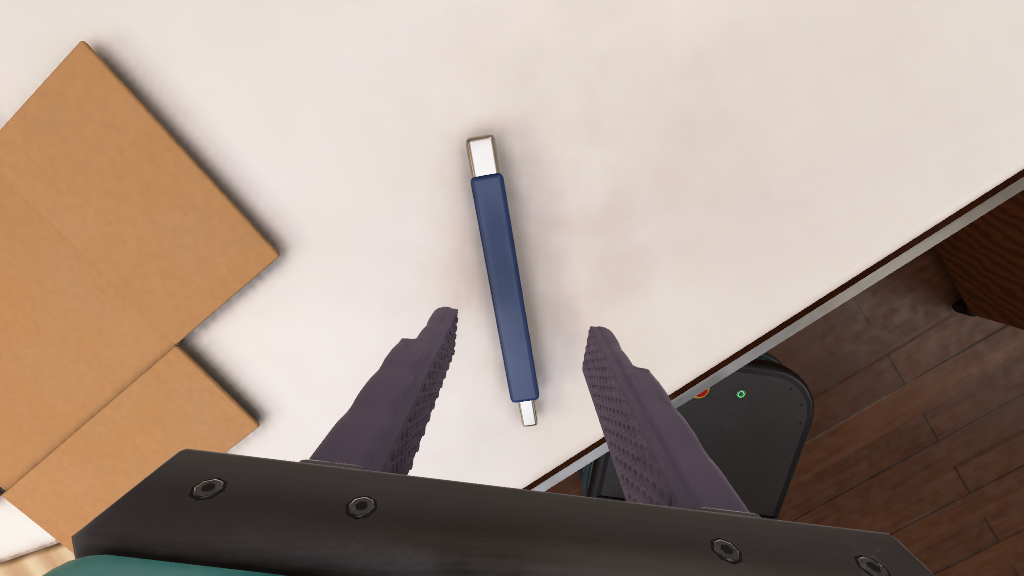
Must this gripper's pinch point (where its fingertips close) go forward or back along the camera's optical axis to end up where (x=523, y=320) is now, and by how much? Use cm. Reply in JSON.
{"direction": "forward", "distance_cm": 3.0}

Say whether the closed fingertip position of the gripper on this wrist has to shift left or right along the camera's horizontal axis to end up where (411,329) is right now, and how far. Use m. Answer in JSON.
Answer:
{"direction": "left", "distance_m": 0.067}

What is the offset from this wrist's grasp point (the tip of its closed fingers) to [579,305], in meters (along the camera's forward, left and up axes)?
(0.044, -0.036, 0.015)

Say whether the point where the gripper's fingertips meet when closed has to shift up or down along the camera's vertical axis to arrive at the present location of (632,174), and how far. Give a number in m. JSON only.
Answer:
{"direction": "up", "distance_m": 0.089}

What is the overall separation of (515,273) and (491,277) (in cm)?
1.4

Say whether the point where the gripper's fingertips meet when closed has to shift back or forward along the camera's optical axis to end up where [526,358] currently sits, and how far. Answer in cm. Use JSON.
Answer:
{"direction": "forward", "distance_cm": 3.6}

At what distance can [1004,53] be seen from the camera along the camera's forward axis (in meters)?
0.213

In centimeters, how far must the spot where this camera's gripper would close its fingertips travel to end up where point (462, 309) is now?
5.9

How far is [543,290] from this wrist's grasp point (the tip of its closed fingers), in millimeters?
50

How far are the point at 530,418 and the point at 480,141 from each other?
0.543ft

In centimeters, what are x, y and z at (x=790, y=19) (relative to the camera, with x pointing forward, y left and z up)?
(21.1, -14.2, 13.7)

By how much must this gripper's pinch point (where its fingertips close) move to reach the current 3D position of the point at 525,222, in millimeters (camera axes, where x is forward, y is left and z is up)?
(32, -3, 63)

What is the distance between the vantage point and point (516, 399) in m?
0.249

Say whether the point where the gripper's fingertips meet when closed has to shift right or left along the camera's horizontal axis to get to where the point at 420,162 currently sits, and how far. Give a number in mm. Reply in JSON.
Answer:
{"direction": "left", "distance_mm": 56}

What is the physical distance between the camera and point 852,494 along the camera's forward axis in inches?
52.45

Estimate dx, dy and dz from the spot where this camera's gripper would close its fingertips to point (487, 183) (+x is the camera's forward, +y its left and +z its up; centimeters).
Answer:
(1.1, 1.7, 8.1)

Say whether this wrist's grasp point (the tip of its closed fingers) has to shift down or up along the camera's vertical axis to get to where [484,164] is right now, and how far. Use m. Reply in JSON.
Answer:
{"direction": "up", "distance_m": 0.091}

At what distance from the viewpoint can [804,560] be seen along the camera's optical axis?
6.6 cm

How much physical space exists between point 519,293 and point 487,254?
2.8cm

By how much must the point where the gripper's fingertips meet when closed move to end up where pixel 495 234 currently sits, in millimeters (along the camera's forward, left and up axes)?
(18, 13, 55)
